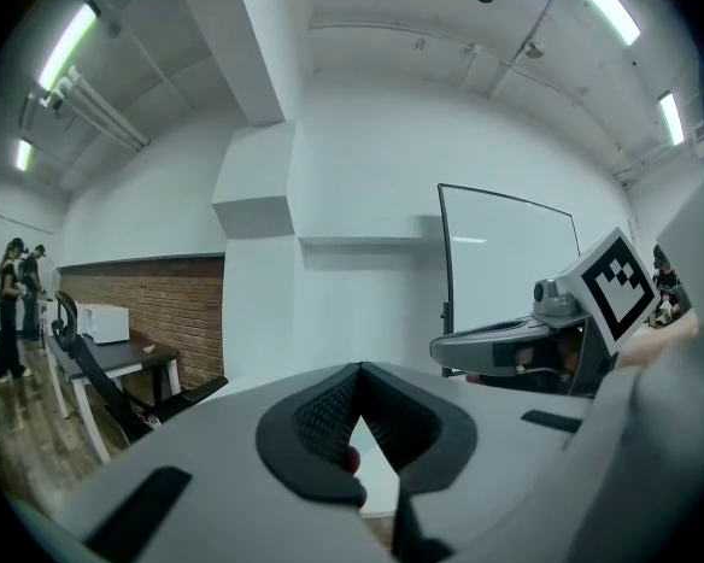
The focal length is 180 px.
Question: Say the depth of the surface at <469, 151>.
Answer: 97.0 centimeters

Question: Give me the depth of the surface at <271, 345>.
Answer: 82.2 centimeters

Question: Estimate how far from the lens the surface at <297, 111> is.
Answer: 94.4 centimeters

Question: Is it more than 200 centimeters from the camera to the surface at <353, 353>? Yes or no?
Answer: No

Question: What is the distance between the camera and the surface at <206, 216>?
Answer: 94.9 centimeters

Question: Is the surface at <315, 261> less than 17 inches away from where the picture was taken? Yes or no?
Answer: No

